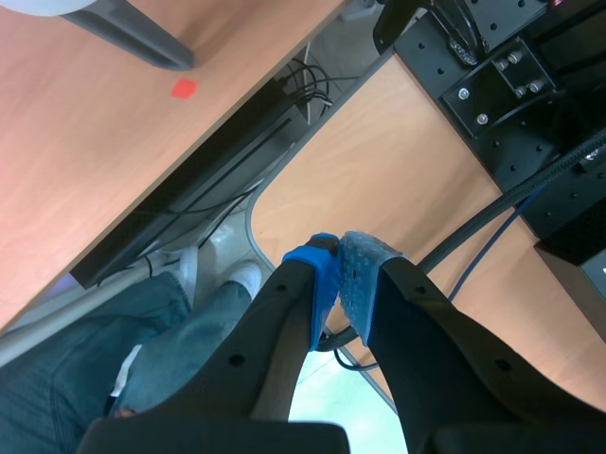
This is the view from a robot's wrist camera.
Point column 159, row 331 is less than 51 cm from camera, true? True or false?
False.
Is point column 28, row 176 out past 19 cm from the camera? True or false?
True.
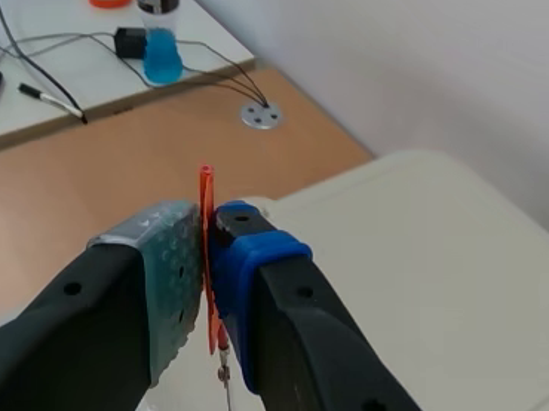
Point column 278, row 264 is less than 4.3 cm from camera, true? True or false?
False.
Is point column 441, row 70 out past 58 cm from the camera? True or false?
True.
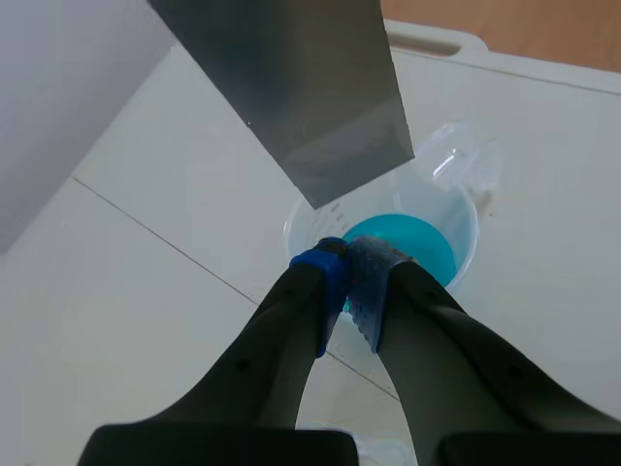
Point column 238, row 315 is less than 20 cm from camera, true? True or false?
False.
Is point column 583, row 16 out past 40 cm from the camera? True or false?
True.
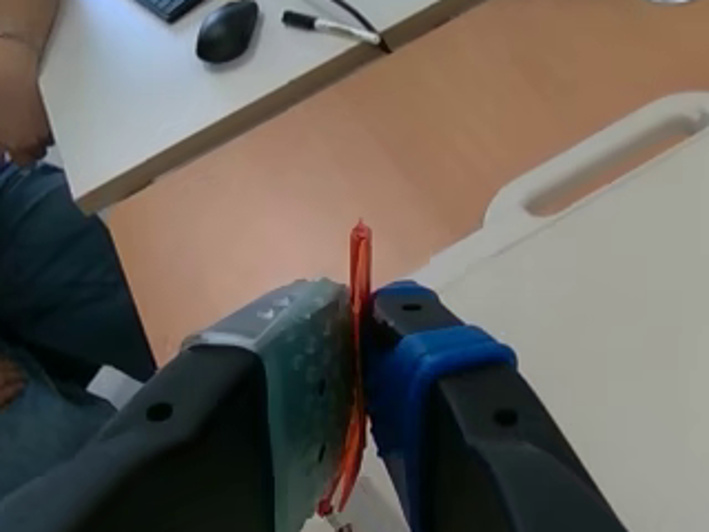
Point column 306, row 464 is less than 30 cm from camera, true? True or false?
True.
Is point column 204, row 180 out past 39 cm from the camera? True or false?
True.
